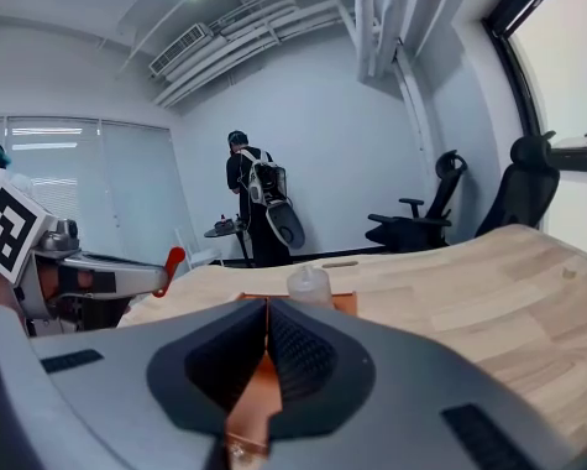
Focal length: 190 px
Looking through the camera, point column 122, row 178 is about 157.8 cm away.
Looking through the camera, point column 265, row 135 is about 202.9 cm away.
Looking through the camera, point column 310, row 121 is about 186.3 cm away.
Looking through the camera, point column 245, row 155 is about 144.4 cm away.
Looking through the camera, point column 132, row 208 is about 171.5 cm away.
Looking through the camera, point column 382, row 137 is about 173.4 cm away.
